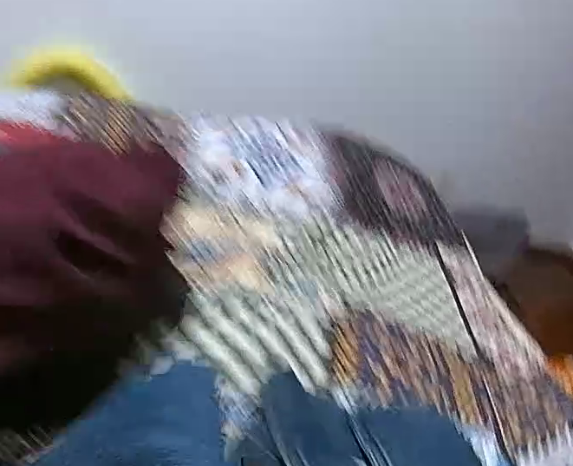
<question>Which lies at a shorter distance from the camera: pixel (102, 72) or pixel (139, 152)?</question>
<answer>Comparing pixel (102, 72) and pixel (139, 152), the smaller distance from the camera belongs to pixel (139, 152).</answer>
<question>Looking at this photo, what's the depth of pixel (380, 81)?</question>
<answer>By my estimate, pixel (380, 81) is 1.577 m from the camera.</answer>
<question>whats closer to the camera pixel (416, 409) or pixel (94, 245)</question>
<answer>Looking at pixel (416, 409) and pixel (94, 245), what sits nearer the lens is pixel (94, 245).</answer>
<question>What depth does the camera see pixel (478, 372) at?</question>
<answer>From the viewpoint of this photo, pixel (478, 372) is 0.519 m away.</answer>
<question>How far is pixel (83, 290) from where the picture was taken?</question>
<answer>Pixel (83, 290) has a depth from the camera of 0.250 m.</answer>
<question>Any idea how far pixel (102, 72) is from pixel (380, 81)?</question>
<answer>The segment joining pixel (102, 72) and pixel (380, 81) has a length of 0.804 m.</answer>
